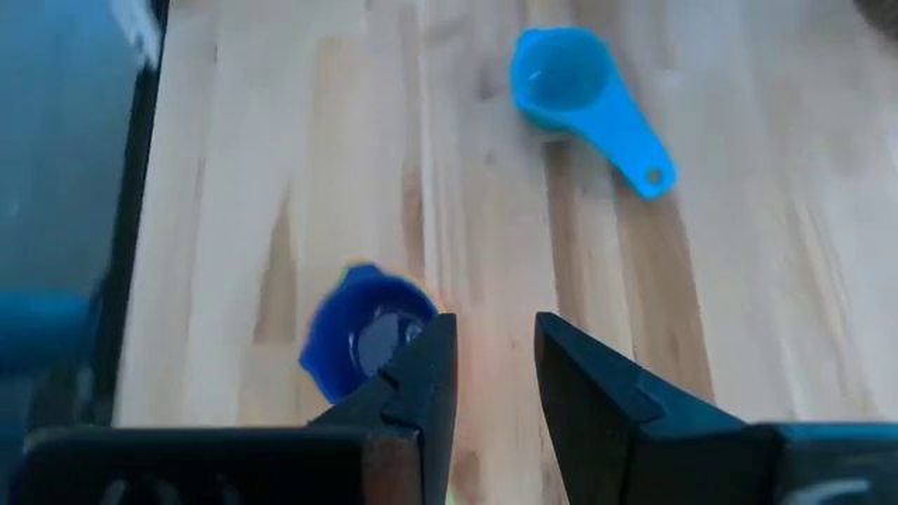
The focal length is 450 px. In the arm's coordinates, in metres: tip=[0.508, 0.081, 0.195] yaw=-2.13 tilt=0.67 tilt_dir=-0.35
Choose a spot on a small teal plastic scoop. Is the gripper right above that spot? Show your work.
Small teal plastic scoop: at (571, 96)
Where the gripper would land: (524, 369)
Gap right in the picture ≈ 0.041 m
Gap up in the picture ≈ 0.185 m
Picture right, in the arm's axes = (cos(yaw), sin(yaw)) = (cos(-2.13), sin(-2.13)) = (-0.531, -0.848)
Picture up, in the arm's axes = (-sin(yaw), cos(yaw)) = (0.848, -0.531)
Move = gap right × picture right + gap up × picture up = 0.041 × (-0.531, -0.848) + 0.185 × (0.848, -0.531) = (0.135, -0.133) m
Goal = tip + move = (0.508, 0.081) + (0.135, -0.133) = (0.643, -0.052) m
Length of the move = √(0.135² + (-0.133)²) = 0.190 m
Lined up (within 0.02 m)? 0.190 ≥ 0.02, so no
